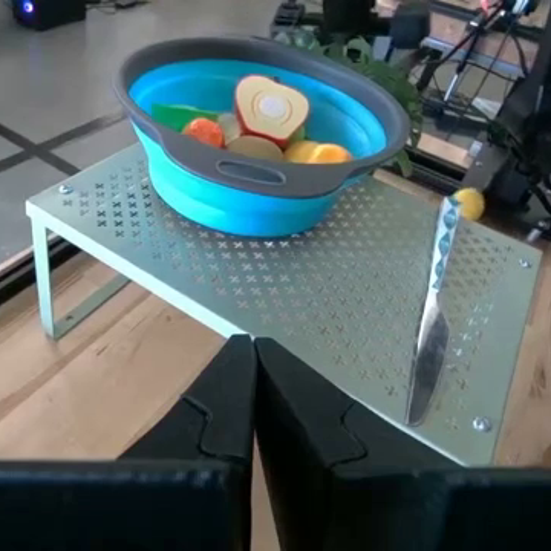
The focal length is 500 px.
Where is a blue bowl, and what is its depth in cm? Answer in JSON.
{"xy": [256, 182], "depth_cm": 24.8}
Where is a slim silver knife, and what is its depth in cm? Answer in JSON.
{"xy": [433, 326], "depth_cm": 30.2}
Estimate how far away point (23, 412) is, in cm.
39.2
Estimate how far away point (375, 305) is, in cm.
31.2
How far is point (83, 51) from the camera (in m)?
3.12
